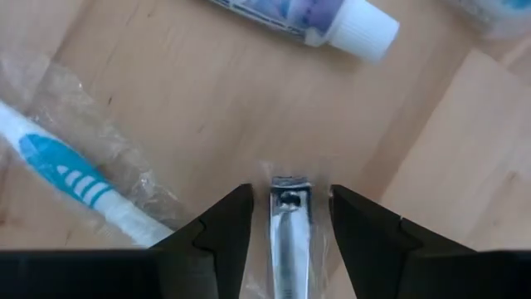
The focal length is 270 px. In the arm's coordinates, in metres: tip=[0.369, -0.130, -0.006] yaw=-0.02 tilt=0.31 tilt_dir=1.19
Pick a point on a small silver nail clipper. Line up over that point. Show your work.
Small silver nail clipper: pixel (287, 242)
Going straight down, the gripper lands at: (292, 198)
Error right in the image ≈ -0.003 m
Error up in the image ≈ -0.017 m
Image right, in the arm's axes = (cos(yaw), sin(yaw)) = (cos(-0.02), sin(-0.02)) = (1.000, -0.020)
Image up, in the arm's axes = (-sin(yaw), cos(yaw)) = (0.020, 1.000)
Move = error right × image right + error up × image up = -0.003 × (1.000, -0.020) + (-0.017) × (0.020, 1.000) = (-0.003, -0.017) m
Goal = tip + move = (0.369, -0.130) + (-0.003, -0.017) = (0.366, -0.147) m
Length of the move = √((-0.003)² + (-0.017)²) = 0.017 m
Lined up to begin with (within 0.02 m)? 0.017 < 0.02, so yes
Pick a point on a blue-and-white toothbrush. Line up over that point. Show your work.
Blue-and-white toothbrush: pixel (62, 170)
Going straight down, the gripper lands at: (292, 198)
Error right in the image ≈ -0.082 m
Error up in the image ≈ 0.013 m
Image right, in the arm's axes = (cos(yaw), sin(yaw)) = (cos(-0.02), sin(-0.02)) = (1.000, -0.020)
Image up, in the arm's axes = (-sin(yaw), cos(yaw)) = (0.020, 1.000)
Move = error right × image right + error up × image up = -0.082 × (1.000, -0.020) + 0.013 × (0.020, 1.000) = (-0.082, 0.015) m
Goal = tip + move = (0.369, -0.130) + (-0.082, 0.015) = (0.287, -0.115) m
Length of the move = √((-0.082)² + 0.015²) = 0.083 m
Lined up to begin with (within 0.02 m)? 0.083 ≥ 0.02, so no
